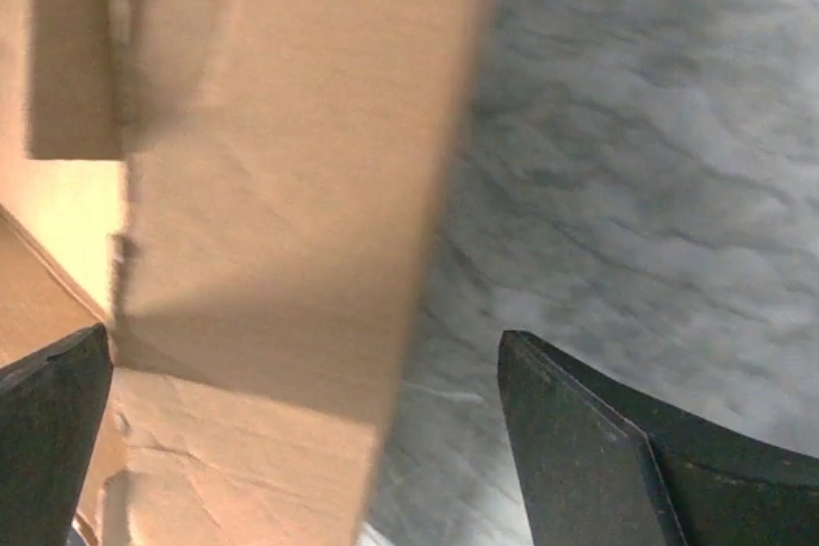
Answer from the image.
How much reach is still needed along the approach axis to get level with the plain brown corrugated cardboard box at (247, 61) (cm)?
=> about 1.8 centimeters
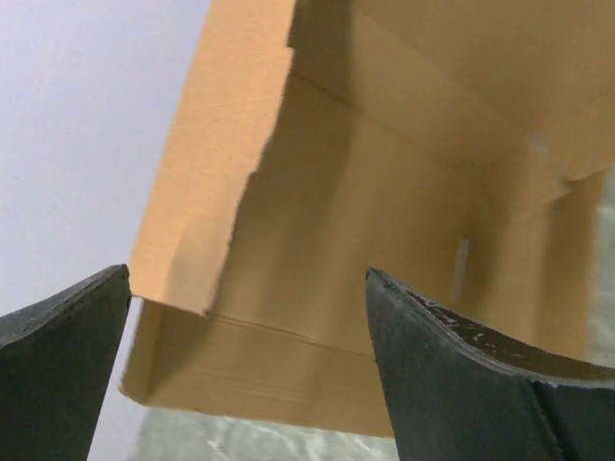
How much reach is still needed along the approach axis to get level with the plain brown corrugated cardboard box at (412, 116) (cm)?
=> about 20.3 centimeters
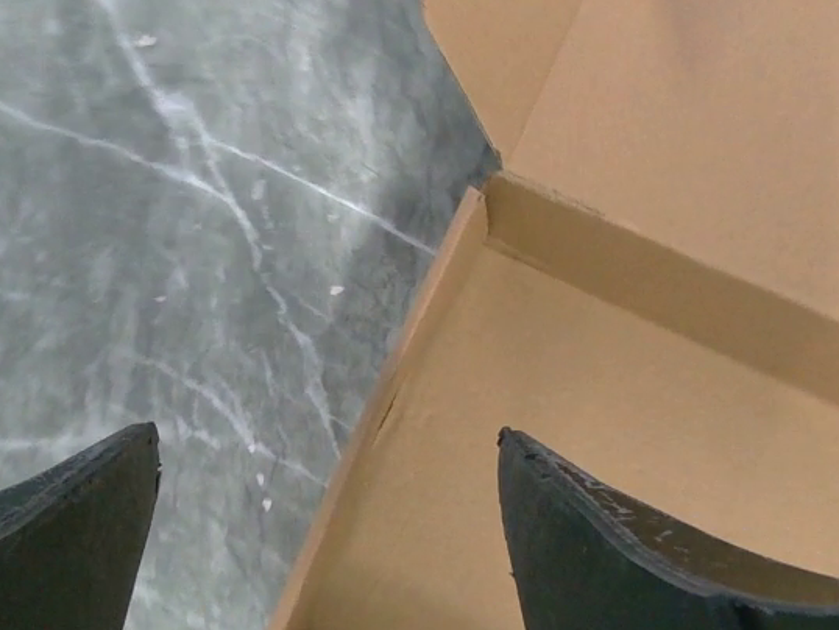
How much reach is still needed along the approach axis to get level with the plain brown corrugated cardboard box at (738, 332) (cm)?
=> about 8.6 centimeters
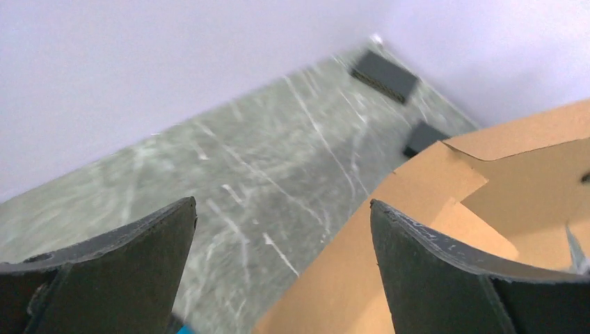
How much reach is still needed along the approach axis to get level with the plain brown corrugated cardboard box at (465, 191) (cm)?
=> about 5.3 centimeters
